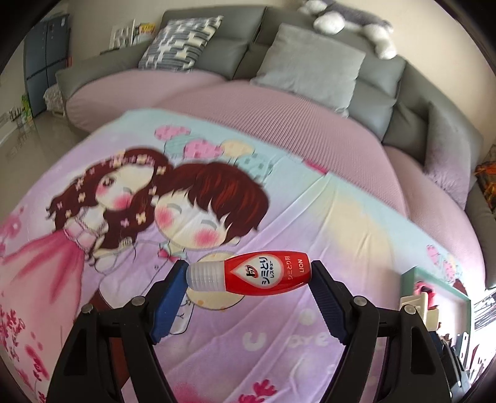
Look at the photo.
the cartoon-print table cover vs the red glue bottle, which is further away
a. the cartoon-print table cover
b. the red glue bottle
a
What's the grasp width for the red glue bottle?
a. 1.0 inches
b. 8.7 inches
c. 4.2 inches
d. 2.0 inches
a
